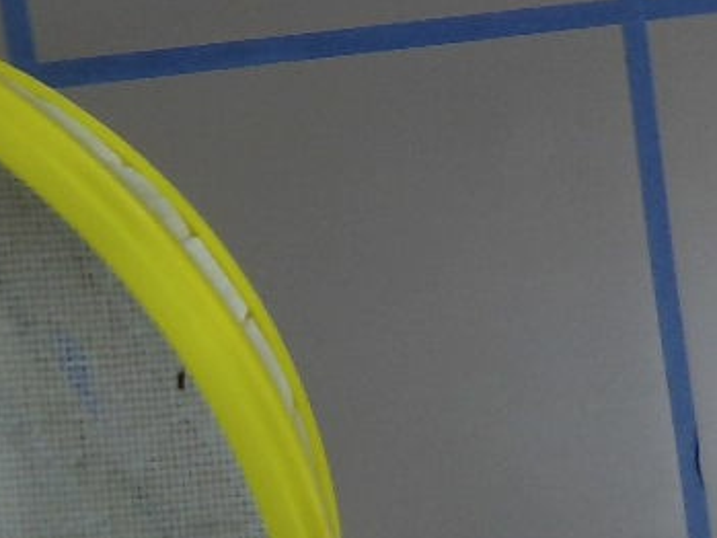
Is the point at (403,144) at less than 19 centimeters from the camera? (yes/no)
no
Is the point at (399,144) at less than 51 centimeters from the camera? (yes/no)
yes
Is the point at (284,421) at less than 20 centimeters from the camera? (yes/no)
yes
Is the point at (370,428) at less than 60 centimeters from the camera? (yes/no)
yes
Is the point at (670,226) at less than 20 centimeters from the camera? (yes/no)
no
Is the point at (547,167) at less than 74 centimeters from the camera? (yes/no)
yes
